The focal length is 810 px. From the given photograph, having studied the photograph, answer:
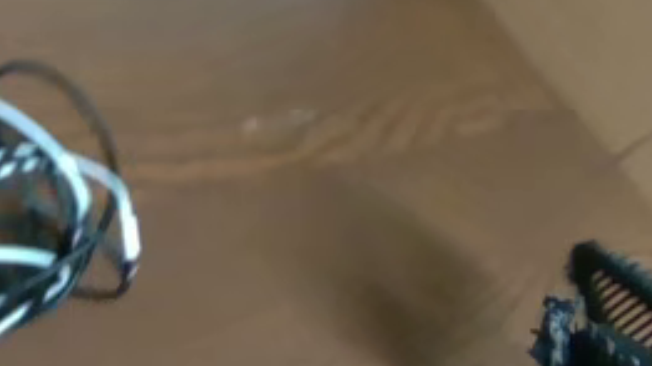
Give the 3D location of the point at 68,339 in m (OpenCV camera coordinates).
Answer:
(-0.135, 0.082, 0.418)

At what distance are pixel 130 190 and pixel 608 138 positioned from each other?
0.67 metres

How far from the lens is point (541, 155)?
88.7 centimetres

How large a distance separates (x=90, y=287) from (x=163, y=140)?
5.34 inches

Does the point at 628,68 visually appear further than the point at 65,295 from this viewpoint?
Yes

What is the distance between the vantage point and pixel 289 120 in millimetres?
650

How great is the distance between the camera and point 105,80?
0.55 meters

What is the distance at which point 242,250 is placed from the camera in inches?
21.05

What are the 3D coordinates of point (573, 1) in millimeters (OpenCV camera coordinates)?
(287, -217, 997)

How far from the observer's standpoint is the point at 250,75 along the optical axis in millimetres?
653

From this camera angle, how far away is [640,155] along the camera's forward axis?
982 millimetres

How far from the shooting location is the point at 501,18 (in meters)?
1.05

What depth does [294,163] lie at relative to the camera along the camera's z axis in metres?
0.62

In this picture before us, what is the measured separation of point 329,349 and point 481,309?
0.17 m

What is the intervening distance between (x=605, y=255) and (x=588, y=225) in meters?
0.43

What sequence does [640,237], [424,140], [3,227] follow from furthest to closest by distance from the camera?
[640,237], [424,140], [3,227]

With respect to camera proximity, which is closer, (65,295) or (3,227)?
(3,227)

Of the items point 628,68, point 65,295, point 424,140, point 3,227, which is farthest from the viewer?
point 628,68

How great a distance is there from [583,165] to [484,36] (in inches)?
7.32

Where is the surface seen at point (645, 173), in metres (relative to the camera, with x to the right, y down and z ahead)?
(0.350, -0.016, 0.981)

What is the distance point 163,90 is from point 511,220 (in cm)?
35.1

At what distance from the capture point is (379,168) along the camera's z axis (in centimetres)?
68.6

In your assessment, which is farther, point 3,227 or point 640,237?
point 640,237
